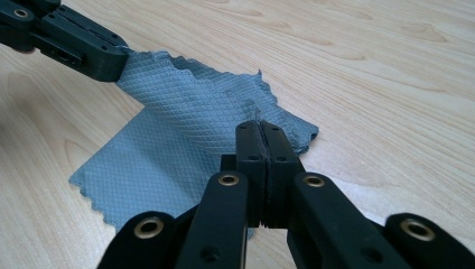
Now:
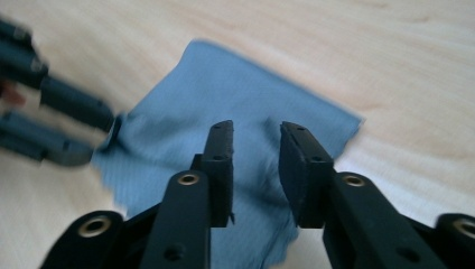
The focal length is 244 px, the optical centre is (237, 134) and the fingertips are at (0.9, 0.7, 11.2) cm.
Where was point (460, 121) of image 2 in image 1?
[383, 152]
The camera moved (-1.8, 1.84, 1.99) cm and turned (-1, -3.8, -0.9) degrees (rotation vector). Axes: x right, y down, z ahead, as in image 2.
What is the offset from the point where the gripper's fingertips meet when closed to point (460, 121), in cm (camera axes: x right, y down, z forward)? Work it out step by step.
Match in image 1: (383, 152)
Lens distortion: small
Corrected for the turn = (383, 152) rotated by (1, 3.8, 0.9) degrees = (405, 151)
Shift in x = 405 − 460 = -55 px
Pixels from centre = 405 − 237 = 168 px
Depth = (focal length × move right − pixels from centre × move ahead) / shift = (244 × (-1.8) − 168 × 1.99) / (-55) = (-439.2 − 334.32) / (-55) = -773.52 / (-55) = 14.1 cm
Right of the camera ≈ 13.1 cm
Down from the camera ≈ -0.7 cm
From the fingertips = (right, down, depth) − fingertips = (13.1, -0.7, 14.1) − (0.9, 0.7, 11.2) = (12.2, -1.4, 2.9) cm
Between the fingers? no
